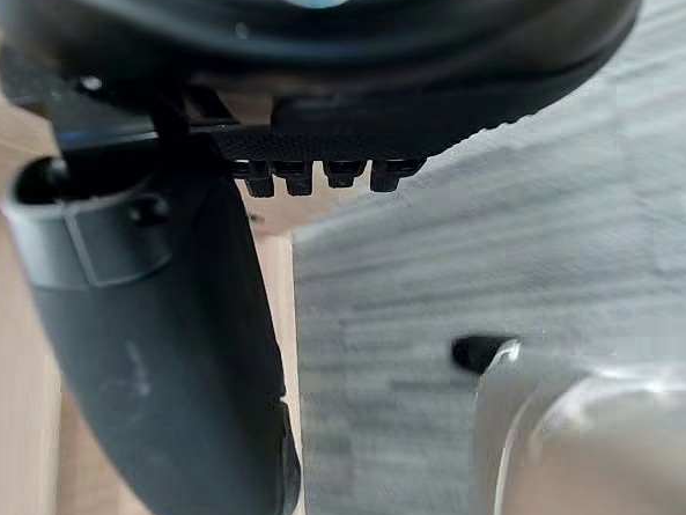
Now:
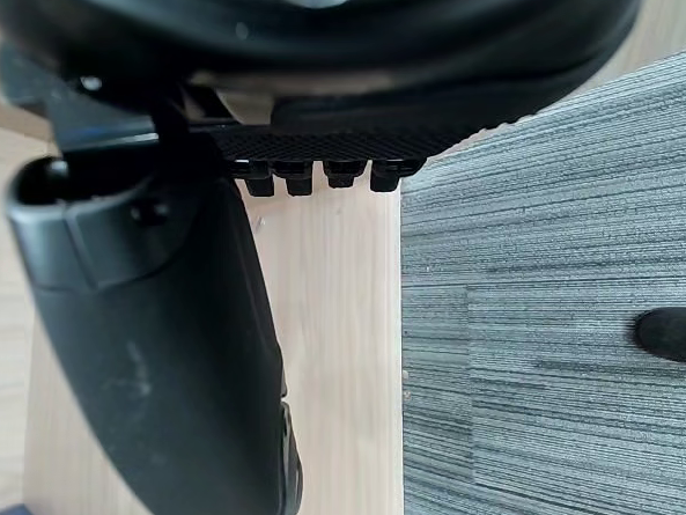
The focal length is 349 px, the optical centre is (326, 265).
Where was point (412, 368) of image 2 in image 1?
[306, 394]
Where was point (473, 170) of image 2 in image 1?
[341, 226]
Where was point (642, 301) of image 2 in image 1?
[456, 328]
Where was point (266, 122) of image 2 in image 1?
on the gripper
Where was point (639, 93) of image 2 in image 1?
[446, 163]
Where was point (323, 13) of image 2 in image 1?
on the gripper
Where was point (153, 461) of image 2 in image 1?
on the gripper
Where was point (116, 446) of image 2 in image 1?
on the gripper
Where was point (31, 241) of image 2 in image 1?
on the gripper
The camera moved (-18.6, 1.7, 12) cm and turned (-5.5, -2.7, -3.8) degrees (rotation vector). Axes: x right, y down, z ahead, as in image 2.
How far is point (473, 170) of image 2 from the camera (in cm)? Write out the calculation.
In image 1: (341, 226)
Lens distortion: small
Without the rotation = (341, 226) rotated by (5.5, 2.7, 3.8) degrees = (362, 193)
Shift in x = 362 - 473 = -111 px
Pixels from centre = 362 - 326 = 36 px
Depth = (focal length × move right - pixels from centre × move ahead) / shift = (349 × (-18.6) - 36 × 12) / (-111) = (-6491.4 - 432) / (-111) = -6923.4 / (-111) = 62.4 cm
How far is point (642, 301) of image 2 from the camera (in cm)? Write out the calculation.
In image 1: (456, 328)
Lens distortion: small
Without the rotation = (456, 328) rotated by (5.5, 2.7, 3.8) degrees = (470, 304)
Shift in x = 470 - 642 = -172 px
Pixels from centre = 470 - 326 = 144 px
Depth = (focal length × move right - pixels from centre × move ahead) / shift = (349 × (-18.6) - 144 × 12) / (-172) = (-6491.4 - 1728) / (-172) = -8219.4 / (-172) = 47.8 cm
